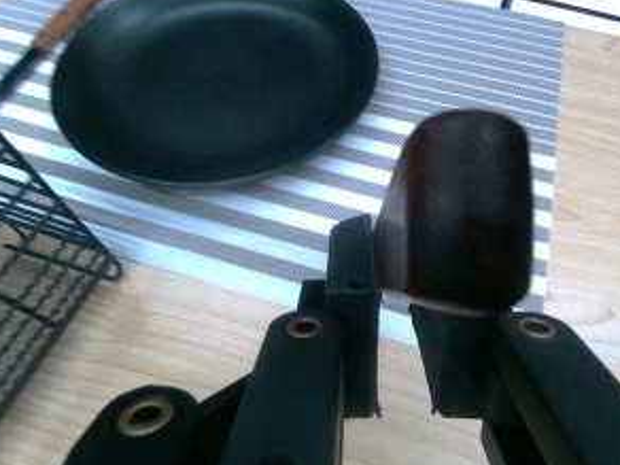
The depth at the black pan at x=211, y=77 is 330 mm.
The range from the camera to the striped mat at x=491, y=77 is 330 mm.
The real-world distance between the surface at x=540, y=255 and the striped mat at x=491, y=77 is approximately 148 mm.
The straight-line distance between the surface at x=489, y=102 and the black pan at x=211, y=77 is 197 mm.
Between the surface at x=83, y=43 and the surface at x=398, y=417, the one that lies farther from the camera is the surface at x=83, y=43.
